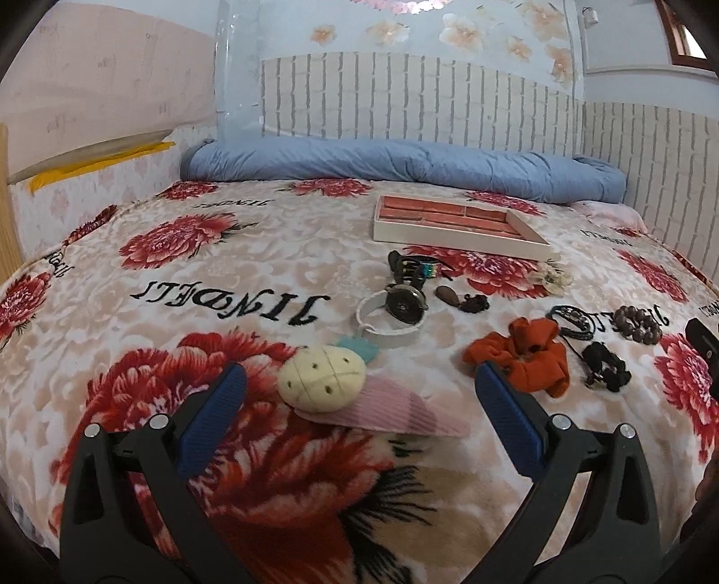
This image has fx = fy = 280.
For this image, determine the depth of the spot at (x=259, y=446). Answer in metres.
0.14 metres
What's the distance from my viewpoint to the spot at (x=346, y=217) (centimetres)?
56 centimetres
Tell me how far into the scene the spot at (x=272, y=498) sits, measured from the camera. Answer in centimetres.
11 centimetres
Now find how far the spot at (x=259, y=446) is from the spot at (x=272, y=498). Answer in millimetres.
37 millimetres
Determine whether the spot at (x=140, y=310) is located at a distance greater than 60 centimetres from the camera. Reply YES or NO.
NO
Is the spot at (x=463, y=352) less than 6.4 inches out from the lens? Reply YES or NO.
NO
